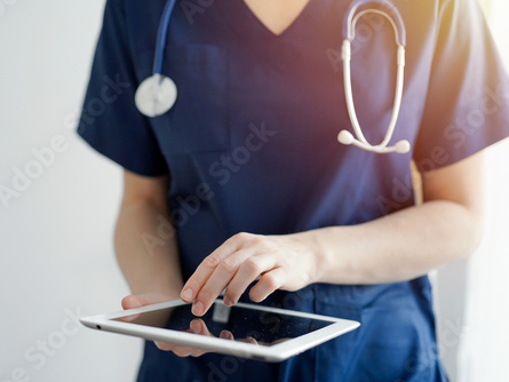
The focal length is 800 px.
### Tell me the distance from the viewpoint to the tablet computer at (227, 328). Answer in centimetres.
74.1 centimetres

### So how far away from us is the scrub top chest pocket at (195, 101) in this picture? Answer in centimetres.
88.6 centimetres

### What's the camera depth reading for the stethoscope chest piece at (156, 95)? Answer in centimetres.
88.9 centimetres

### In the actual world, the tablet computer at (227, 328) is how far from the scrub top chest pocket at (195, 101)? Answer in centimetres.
27.3 centimetres

